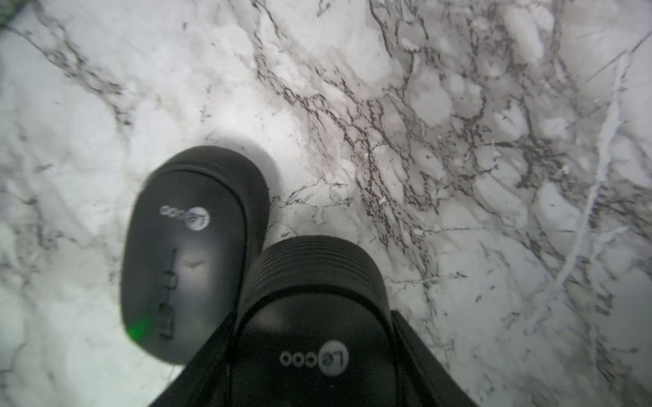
Q1. Distance of the table at (458, 106) from the lens? No need to be exact.
A1. 13 cm

Q2. Length of the straight line joining the spot at (135, 124) and the table at (458, 106)? No need to be exact.
A2. 18 cm

Q3. Give the depth of the spot at (246, 98) relative to the camera. No need to be exact.
A3. 13 cm

Q4. Of the spot at (224, 296) and the spot at (135, 124), which is a longer way from the camera?
A4. The spot at (135, 124)

Q5. Report the point-to-point distance between the spot at (481, 294) and the spot at (246, 98). No need to be exact.
A5. 16 cm

Q6. I need to know if the spot at (481, 294) is closer than 5.3 cm to the camera. Write 1 for yes and 0 for no.
A6. 0

